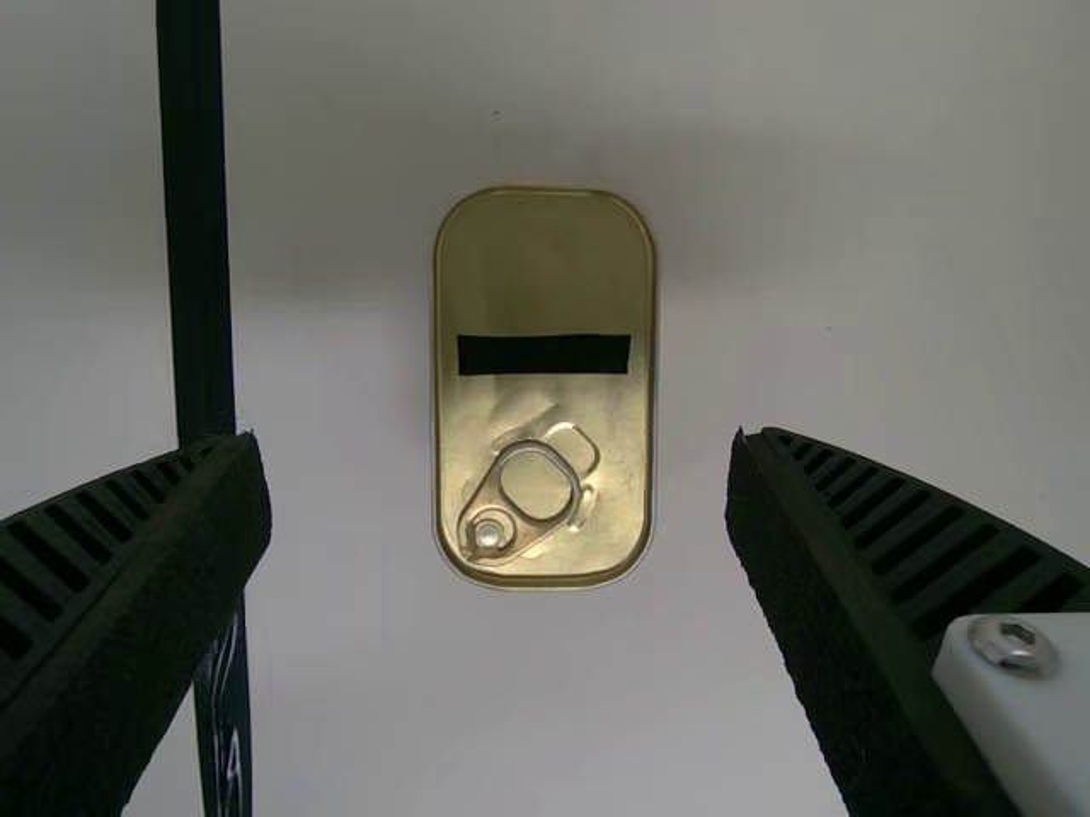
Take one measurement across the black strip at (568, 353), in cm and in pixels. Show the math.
Physical span ≈ 4.3 cm
Opposite edges: (459, 355), (629, 353)
Span in the image = √((629 − 459)² + (355 − 353)²) = 170 px
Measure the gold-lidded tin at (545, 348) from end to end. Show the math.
Physical span ≈ 10.1 cm
Opposite edges: (545, 188), (545, 588)
Span in the image = 588 − 188 = 400 px
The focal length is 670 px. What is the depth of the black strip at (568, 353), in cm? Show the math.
Depth = focal length × physical span ÷ span in the image = 670 × 4.3 ÷ 170 = 16.9 cm
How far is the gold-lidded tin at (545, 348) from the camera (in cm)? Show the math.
Depth = focal length × physical span ÷ span in the image = 670 × 10.1 ÷ 400 = 16.9 cm
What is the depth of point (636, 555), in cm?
17.5
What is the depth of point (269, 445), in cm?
21.2
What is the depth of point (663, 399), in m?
0.218
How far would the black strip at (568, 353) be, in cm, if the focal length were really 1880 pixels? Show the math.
Depth = focal length × physical span ÷ span in the image = 1880 × 4.3 ÷ 170 = 47.6 cm
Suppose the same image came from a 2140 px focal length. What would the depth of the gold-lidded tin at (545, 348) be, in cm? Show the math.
Depth = focal length × physical span ÷ span in the image = 2140 × 10.1 ÷ 400 = 54.0 cm
